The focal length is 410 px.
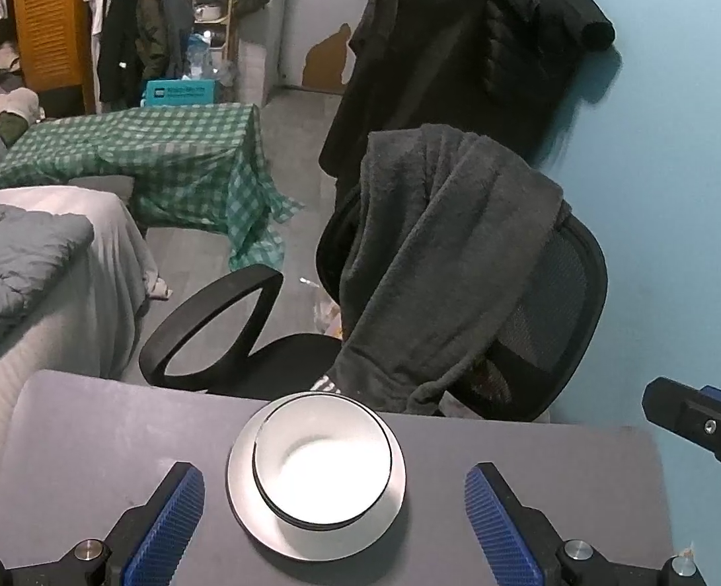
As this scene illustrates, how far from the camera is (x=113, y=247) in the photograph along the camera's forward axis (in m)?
0.999

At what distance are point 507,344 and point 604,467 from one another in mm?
244

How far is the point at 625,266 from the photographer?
675 millimetres

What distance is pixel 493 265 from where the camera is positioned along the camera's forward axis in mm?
547

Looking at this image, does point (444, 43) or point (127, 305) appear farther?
point (127, 305)

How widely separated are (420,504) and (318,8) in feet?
9.448

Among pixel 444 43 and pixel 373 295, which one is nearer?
pixel 373 295

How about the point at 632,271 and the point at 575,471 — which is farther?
the point at 632,271

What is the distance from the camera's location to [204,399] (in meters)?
0.426

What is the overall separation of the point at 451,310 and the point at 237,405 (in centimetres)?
34.1

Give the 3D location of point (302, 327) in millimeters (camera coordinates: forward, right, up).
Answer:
(1355, -196, -116)

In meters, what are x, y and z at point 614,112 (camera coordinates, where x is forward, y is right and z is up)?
(0.694, 0.549, 0.413)

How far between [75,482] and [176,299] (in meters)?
1.074

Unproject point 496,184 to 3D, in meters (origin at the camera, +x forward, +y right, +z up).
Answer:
(0.508, 0.181, 0.148)

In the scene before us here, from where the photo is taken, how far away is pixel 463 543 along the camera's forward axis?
37.7 cm

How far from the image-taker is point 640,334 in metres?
0.618

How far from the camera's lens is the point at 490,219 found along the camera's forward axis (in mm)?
527

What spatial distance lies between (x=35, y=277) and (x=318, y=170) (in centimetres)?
153.0

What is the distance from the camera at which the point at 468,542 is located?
379 millimetres

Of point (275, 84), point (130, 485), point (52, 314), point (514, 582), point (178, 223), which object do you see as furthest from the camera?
point (275, 84)

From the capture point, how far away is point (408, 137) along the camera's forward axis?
0.544 m

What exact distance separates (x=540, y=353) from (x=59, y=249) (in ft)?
3.217

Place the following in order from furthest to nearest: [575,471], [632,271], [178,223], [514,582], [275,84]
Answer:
[275,84] > [178,223] > [632,271] > [575,471] > [514,582]
